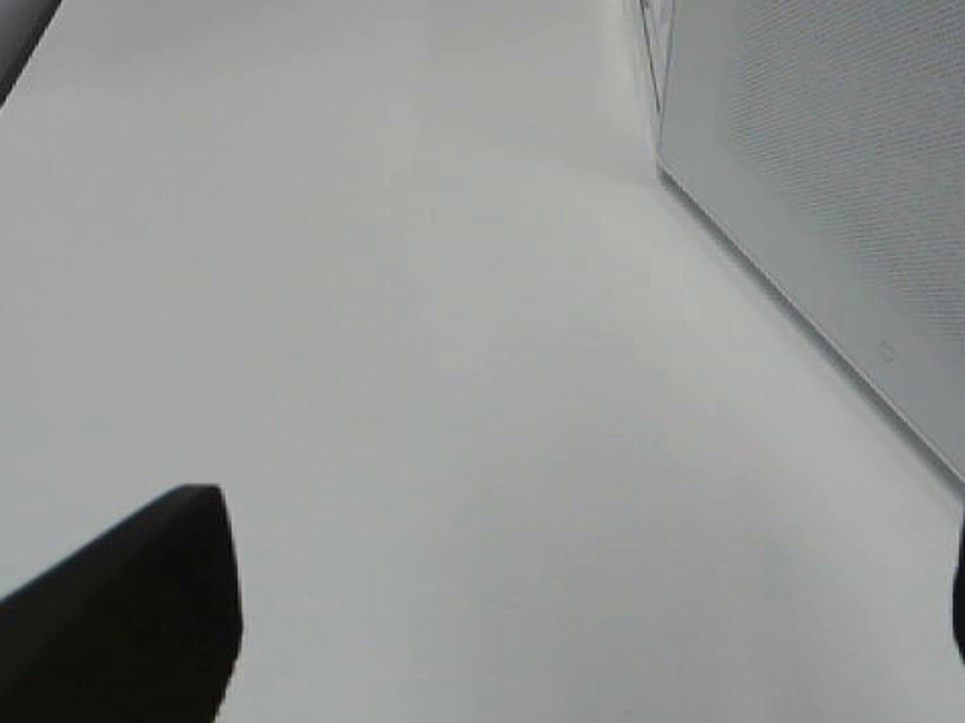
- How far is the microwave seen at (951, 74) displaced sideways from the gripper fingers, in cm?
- Probably 12.2 centimetres right.
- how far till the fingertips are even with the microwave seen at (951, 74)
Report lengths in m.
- 0.238 metres forward.
